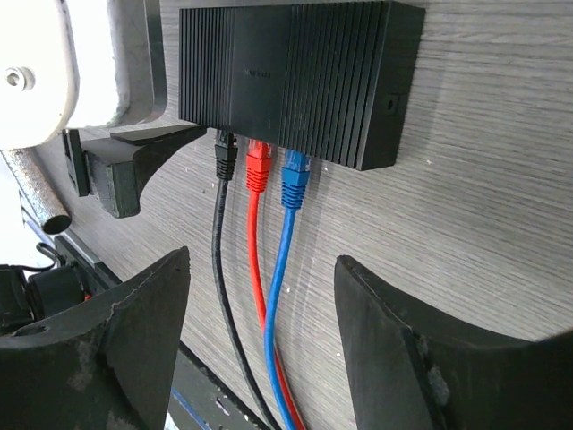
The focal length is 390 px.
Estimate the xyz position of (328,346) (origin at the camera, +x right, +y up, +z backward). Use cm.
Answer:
(2.5, -8.1, -23.9)

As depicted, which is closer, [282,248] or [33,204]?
[282,248]

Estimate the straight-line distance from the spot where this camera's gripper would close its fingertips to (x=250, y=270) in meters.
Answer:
0.130

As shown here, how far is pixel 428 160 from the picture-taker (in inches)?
6.84

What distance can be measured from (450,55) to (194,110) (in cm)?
14.4

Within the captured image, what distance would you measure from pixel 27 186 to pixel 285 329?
18.28 inches

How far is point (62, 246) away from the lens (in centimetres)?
54.5

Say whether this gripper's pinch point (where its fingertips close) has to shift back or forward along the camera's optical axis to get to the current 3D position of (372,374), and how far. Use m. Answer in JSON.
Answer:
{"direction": "back", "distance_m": 0.054}

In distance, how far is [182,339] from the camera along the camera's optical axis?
1.218 ft

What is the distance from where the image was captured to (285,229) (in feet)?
0.720

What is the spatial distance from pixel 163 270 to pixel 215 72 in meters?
0.138

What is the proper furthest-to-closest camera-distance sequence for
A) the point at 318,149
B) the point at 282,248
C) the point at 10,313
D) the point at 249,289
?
the point at 10,313 → the point at 249,289 → the point at 282,248 → the point at 318,149

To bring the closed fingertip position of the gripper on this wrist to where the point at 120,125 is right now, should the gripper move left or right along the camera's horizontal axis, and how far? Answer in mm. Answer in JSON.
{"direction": "left", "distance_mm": 28}

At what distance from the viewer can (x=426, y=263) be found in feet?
0.605

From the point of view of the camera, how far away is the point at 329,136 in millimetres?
174

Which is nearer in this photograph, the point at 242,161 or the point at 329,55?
the point at 329,55

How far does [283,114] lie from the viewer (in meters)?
0.190

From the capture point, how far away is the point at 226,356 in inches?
12.72

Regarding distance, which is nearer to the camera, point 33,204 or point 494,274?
point 494,274

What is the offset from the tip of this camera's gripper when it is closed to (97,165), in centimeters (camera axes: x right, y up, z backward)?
(-6.9, 3.8, -1.0)

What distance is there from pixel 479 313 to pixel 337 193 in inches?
3.46

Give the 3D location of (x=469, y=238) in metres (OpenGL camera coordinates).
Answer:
(0.078, -0.010, -0.169)

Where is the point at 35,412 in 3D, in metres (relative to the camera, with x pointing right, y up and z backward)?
(-0.038, -0.030, -0.055)

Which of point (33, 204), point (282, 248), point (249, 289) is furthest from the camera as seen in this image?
point (33, 204)

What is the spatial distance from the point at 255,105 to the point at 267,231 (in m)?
0.086

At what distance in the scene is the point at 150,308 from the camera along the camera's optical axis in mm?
101

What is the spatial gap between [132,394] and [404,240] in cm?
14.0
